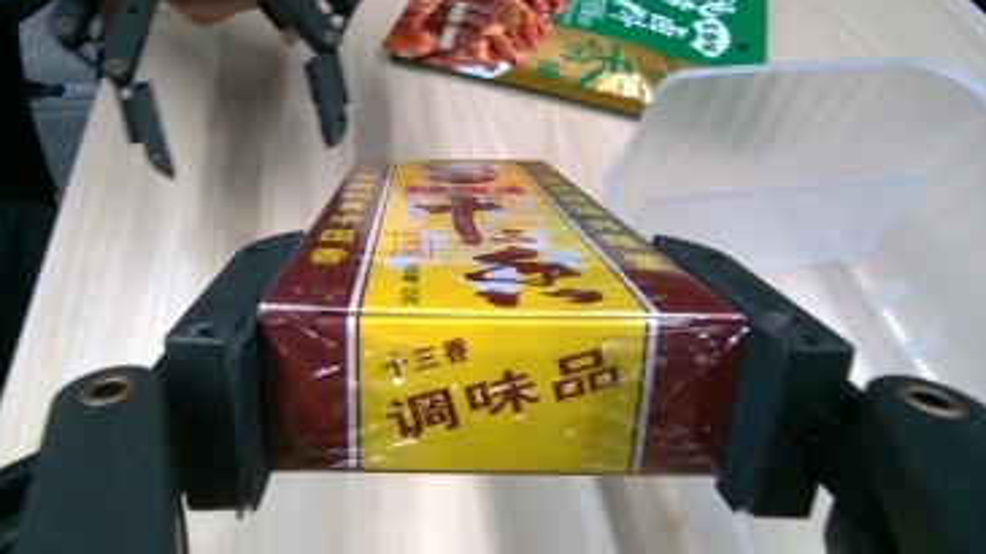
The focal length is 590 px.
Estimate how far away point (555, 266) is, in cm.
8.3
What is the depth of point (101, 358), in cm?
24.7
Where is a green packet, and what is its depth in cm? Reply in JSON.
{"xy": [576, 25], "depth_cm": 37.1}
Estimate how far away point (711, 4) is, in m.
0.398
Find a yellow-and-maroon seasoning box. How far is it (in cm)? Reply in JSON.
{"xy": [495, 341], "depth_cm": 6.7}
